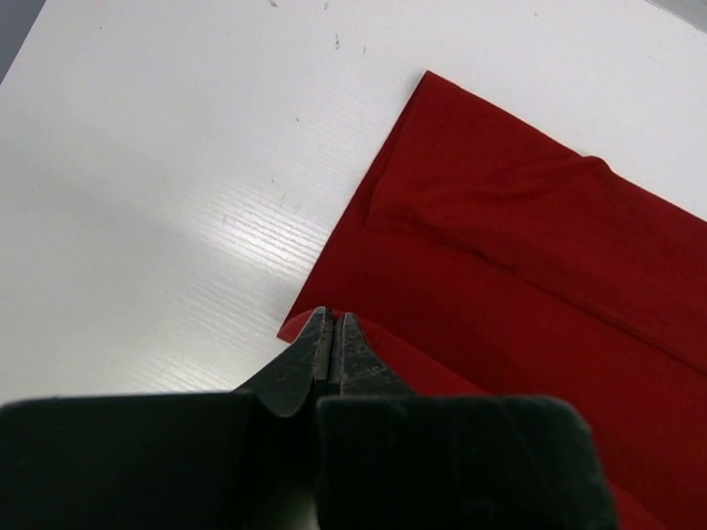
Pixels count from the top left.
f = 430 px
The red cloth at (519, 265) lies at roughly 12in from the camera.
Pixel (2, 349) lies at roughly 11in from the camera.
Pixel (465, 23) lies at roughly 12in from the camera.
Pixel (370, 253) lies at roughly 11in from the camera.
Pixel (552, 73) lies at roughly 12in from the camera.
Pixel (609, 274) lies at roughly 12in from the camera.
